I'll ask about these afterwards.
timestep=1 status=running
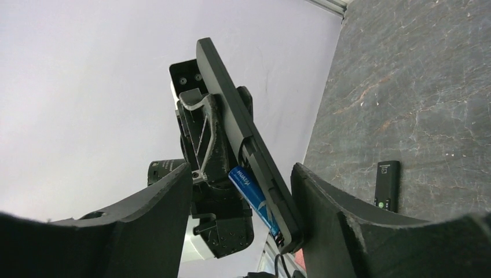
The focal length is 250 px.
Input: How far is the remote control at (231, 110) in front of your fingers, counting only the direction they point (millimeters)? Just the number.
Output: 17
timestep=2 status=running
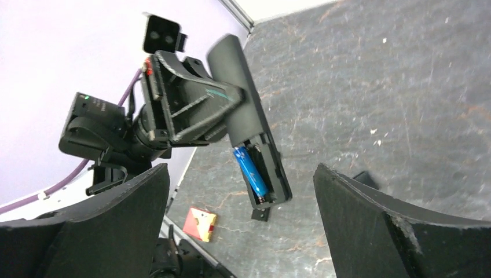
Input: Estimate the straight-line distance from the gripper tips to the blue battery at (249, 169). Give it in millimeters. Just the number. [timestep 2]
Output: 52
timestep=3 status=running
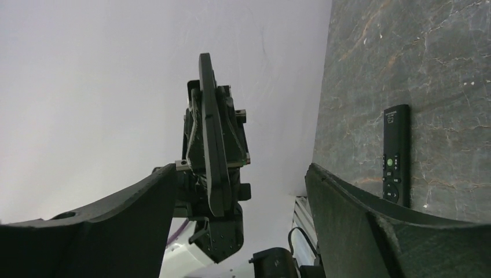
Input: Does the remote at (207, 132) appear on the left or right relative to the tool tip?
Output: left
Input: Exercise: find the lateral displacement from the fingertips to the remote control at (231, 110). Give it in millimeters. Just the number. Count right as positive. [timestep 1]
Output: -5
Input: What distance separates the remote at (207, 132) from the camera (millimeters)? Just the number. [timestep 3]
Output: 171
